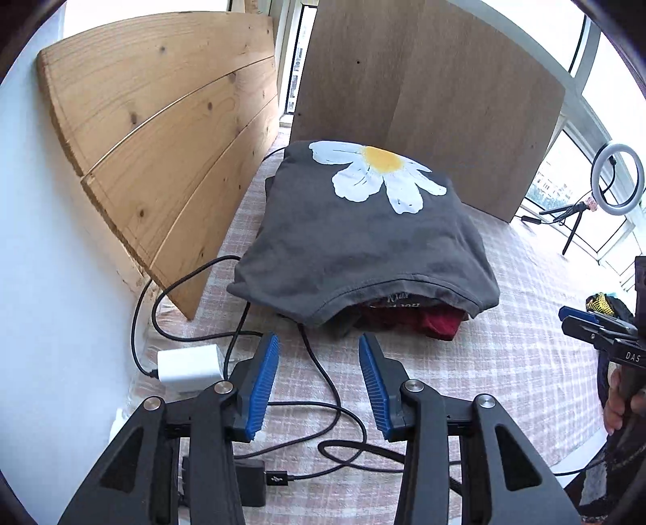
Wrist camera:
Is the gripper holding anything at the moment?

No, the gripper's jaws are open and empty.

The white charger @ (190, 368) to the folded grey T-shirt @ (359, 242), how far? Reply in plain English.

It comes to 181 mm.

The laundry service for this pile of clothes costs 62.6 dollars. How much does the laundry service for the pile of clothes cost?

62.6 dollars

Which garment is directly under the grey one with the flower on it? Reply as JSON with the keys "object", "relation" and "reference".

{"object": "dark red garment", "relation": "under", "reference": "grey garment with the flower"}

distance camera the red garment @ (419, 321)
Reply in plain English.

The camera is 231 mm from the red garment @ (419, 321).

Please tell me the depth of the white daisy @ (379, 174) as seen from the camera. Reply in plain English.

Its depth is about 273 mm.

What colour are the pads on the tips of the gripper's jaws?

The pads are blue.

